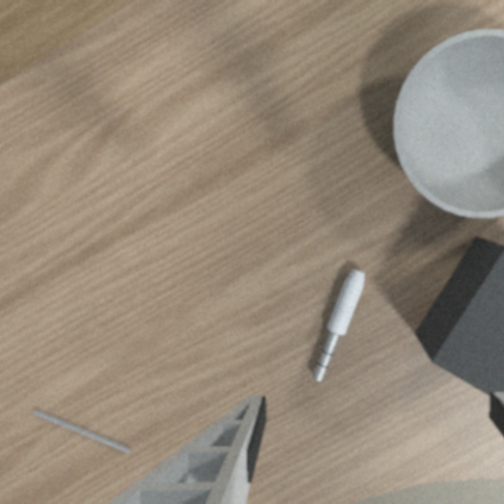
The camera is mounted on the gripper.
In the wrist cam view, is the bowl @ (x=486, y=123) up or down from where the gripper points, and by how much? Use inches. Positive means up.

+4.1

if the hand moves 2.1 in straight ahead, does it still fall short of the plug

Yep

Right or left: which way to slide the gripper toward the block?

right

What's the spacing between the jaw tips and the driver bit? Use inches.

8.4

